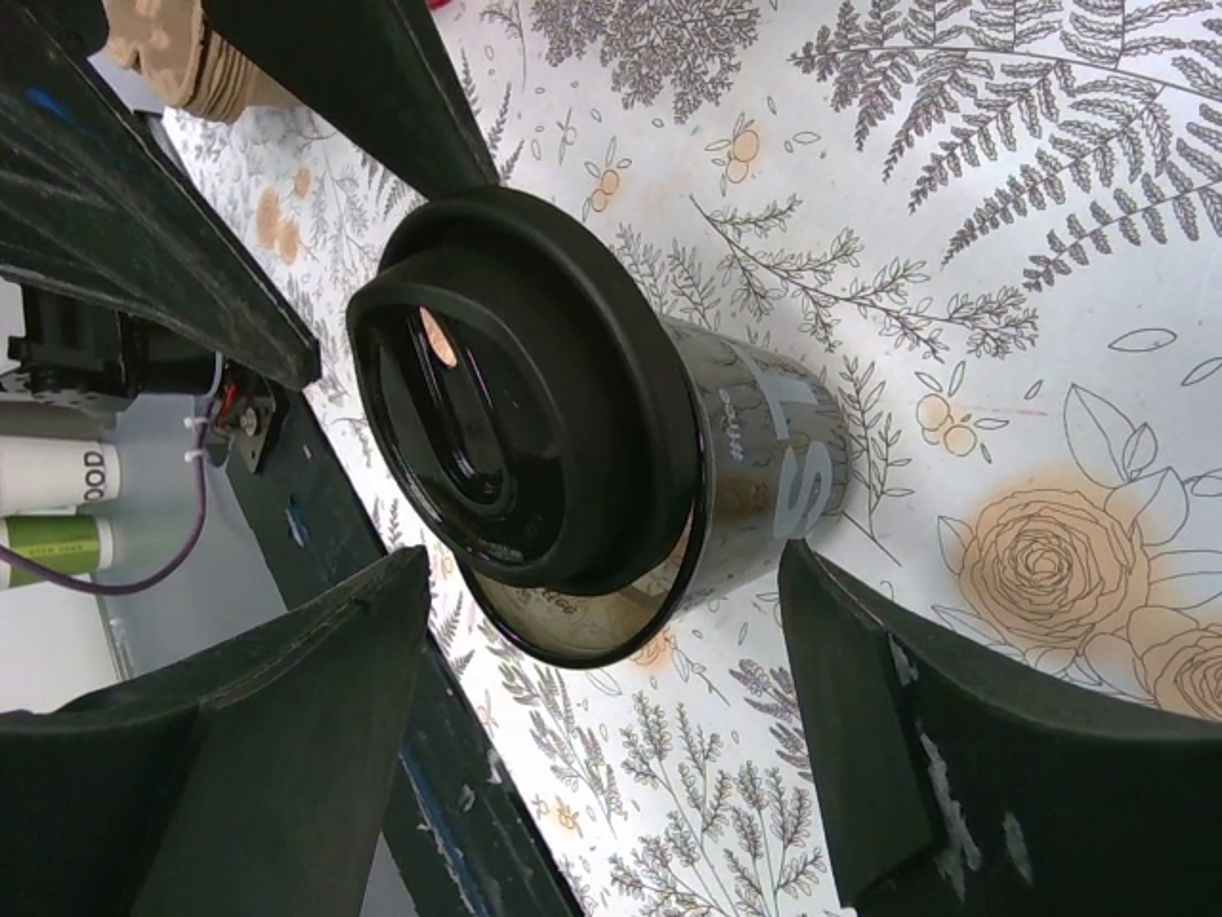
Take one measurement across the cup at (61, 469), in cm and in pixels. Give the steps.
Actual span ~ 7.2 cm
Edge pixels: (61, 440), (61, 507)
Span in pixels = 507 - 440 = 67 px
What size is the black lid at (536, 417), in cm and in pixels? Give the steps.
Actual span ~ 8.6 cm
Edge pixels: (414, 213), (634, 580)
Span in pixels = sqrt((634 - 414)**2 + (580 - 213)**2) = 428 px
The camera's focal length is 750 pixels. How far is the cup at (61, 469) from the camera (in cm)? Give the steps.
Distance = focal length * actual span / span in pixels = 750 * 7.2 / 67 = 80.6 cm
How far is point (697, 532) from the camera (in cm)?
14.2
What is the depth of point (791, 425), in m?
0.18
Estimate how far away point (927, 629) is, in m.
0.10
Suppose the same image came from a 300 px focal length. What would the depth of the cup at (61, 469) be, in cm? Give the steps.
Distance = focal length * actual span / span in pixels = 300 * 7.2 / 67 = 32.2 cm
